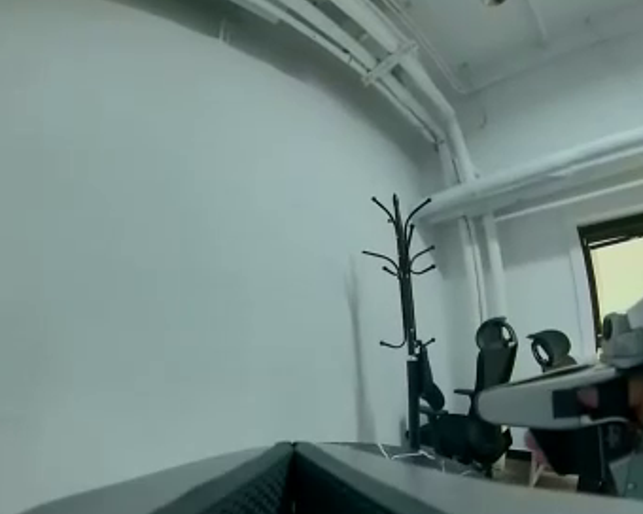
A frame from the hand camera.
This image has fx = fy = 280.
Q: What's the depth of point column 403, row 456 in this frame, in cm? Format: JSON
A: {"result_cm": 72.5}
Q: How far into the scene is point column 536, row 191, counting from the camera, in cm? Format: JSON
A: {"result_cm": 180.7}
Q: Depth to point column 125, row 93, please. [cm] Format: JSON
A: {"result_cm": 94.0}
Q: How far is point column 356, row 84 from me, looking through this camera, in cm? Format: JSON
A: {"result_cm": 230.3}
